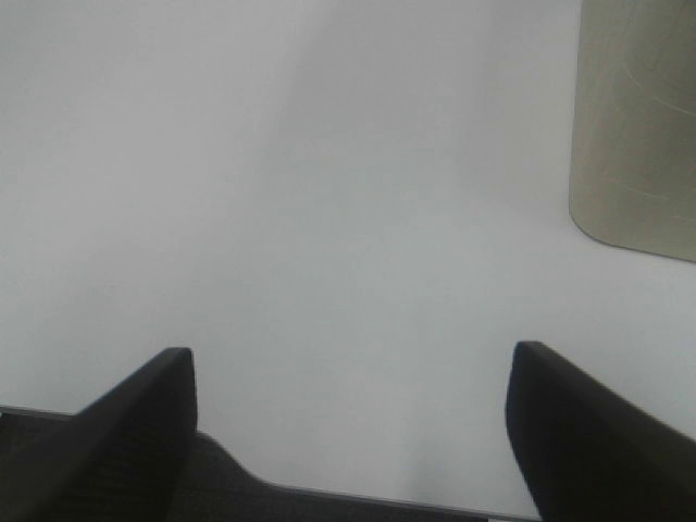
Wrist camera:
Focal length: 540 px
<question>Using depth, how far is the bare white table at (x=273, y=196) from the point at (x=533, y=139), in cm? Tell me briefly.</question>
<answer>~21.2 cm</answer>
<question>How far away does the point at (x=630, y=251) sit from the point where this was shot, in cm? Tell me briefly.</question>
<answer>Close to 38.5 cm.</answer>
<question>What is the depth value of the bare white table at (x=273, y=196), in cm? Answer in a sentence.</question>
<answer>I'd estimate 40.2 cm.</answer>
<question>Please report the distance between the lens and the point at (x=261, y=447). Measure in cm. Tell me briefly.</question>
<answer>About 31.2 cm from the camera.</answer>
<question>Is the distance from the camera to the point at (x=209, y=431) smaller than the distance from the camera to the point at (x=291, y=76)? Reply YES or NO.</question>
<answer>YES.</answer>
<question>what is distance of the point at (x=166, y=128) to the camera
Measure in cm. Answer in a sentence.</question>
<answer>It's about 43.3 cm away.</answer>
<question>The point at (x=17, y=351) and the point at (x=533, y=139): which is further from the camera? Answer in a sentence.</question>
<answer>I'd go with the point at (x=533, y=139).</answer>
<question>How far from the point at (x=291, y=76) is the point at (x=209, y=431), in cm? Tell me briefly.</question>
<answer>Best guess: 29.5 cm.</answer>
